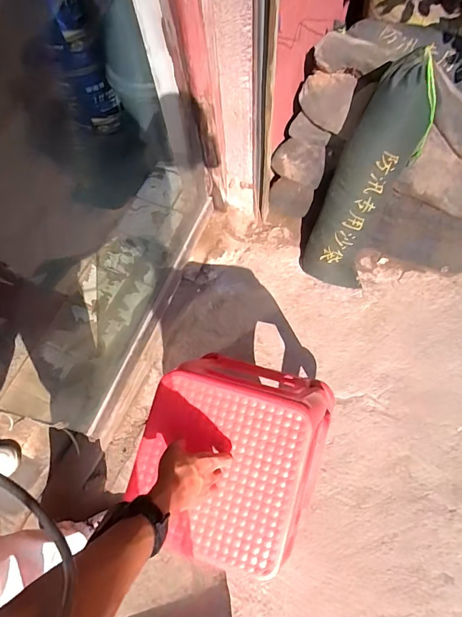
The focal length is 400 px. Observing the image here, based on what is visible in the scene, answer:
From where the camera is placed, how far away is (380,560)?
39.12 inches

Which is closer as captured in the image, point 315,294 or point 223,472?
point 223,472

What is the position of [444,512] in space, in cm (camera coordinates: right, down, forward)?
(55.3, 52.7, 102.9)

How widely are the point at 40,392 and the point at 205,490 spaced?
776mm

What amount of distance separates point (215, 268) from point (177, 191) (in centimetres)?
31.2

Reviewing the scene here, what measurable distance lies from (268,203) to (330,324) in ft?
1.453

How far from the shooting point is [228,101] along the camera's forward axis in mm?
967

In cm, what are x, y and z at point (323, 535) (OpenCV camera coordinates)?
(23.8, 58.2, 101.8)

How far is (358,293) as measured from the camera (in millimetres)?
1247

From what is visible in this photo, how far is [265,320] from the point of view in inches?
48.44

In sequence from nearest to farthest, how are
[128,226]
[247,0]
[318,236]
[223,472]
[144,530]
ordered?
[144,530], [223,472], [247,0], [318,236], [128,226]

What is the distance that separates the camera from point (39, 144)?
1454 millimetres

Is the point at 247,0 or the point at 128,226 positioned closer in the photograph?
the point at 247,0

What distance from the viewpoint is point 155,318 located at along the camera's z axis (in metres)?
1.145

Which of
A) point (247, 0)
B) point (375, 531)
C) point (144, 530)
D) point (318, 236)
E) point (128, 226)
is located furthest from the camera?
point (128, 226)

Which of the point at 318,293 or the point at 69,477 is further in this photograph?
the point at 318,293

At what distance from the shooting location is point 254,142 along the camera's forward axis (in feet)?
3.457

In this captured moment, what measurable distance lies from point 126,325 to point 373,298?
2.528 ft

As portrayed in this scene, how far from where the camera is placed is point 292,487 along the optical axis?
1.956 feet

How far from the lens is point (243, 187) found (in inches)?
48.08

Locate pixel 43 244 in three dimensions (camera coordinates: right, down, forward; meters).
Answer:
(-0.725, -0.249, 1.542)

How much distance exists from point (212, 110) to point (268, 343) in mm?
651

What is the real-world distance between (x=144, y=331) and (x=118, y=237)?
0.400 m
